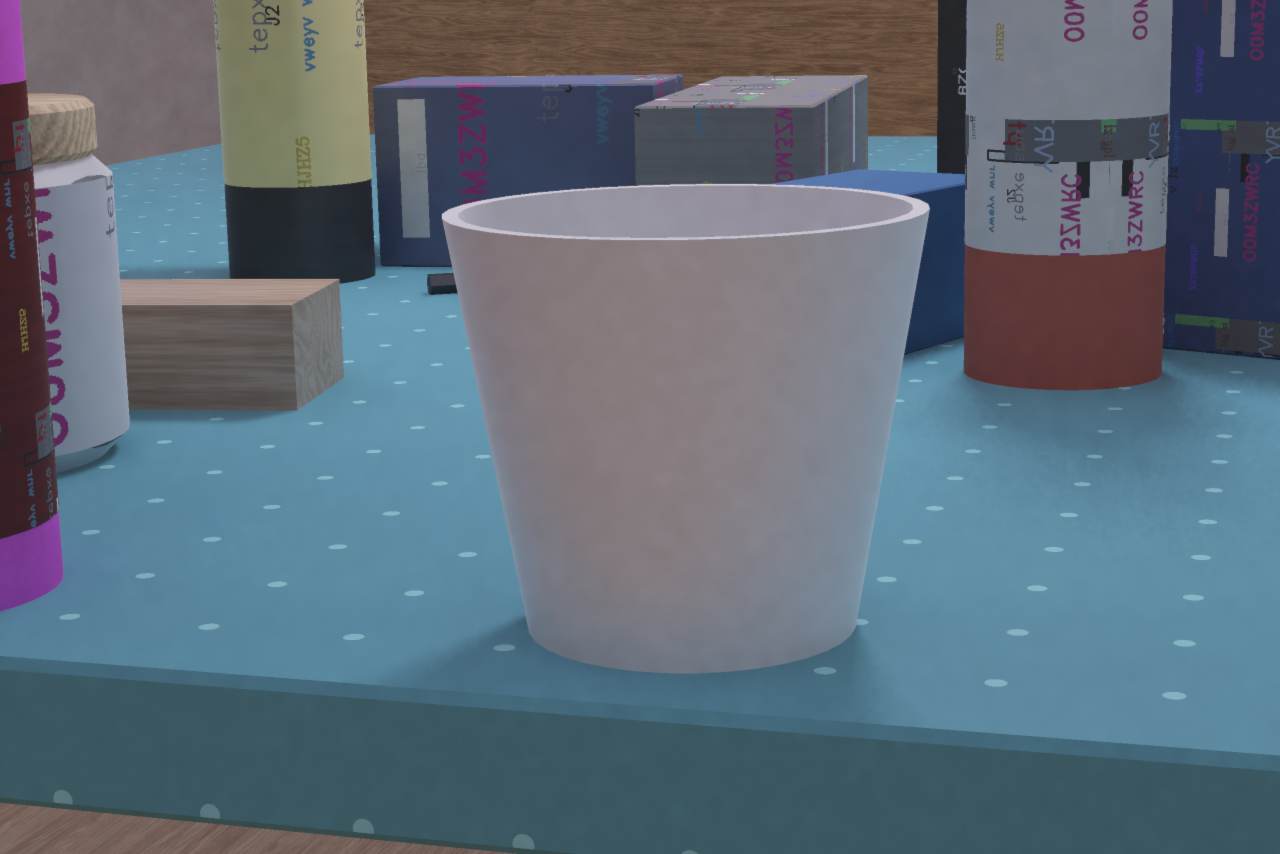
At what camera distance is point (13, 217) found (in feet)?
1.49

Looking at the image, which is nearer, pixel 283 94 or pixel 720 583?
pixel 720 583

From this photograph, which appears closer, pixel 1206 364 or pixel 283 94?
pixel 1206 364

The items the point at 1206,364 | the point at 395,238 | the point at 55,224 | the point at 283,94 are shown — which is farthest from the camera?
the point at 395,238

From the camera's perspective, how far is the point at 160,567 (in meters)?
0.49

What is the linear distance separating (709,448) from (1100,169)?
292mm

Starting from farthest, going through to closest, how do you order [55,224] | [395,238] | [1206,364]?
[395,238] > [1206,364] > [55,224]

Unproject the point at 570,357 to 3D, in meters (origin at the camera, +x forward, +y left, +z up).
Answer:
(0.393, 0.012, 0.012)

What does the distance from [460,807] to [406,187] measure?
57.1 cm

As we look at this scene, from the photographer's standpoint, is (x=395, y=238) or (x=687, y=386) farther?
(x=395, y=238)

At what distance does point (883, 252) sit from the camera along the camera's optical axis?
39.7 centimetres

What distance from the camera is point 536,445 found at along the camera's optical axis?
406 mm

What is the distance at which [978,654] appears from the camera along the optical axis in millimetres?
418

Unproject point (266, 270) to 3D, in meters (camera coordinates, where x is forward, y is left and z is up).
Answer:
(0.903, 0.150, 0.063)

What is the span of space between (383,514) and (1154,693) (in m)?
0.21

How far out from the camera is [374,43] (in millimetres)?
4859

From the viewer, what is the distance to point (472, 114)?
934 mm

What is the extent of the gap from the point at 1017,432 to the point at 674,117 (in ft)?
0.97

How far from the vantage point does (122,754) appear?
0.42 metres

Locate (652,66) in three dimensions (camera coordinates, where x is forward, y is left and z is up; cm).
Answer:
(436.6, -2.4, 70.1)

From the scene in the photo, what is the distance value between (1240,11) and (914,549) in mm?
280

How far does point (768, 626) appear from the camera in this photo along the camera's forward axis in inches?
16.14

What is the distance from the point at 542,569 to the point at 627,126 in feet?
1.73
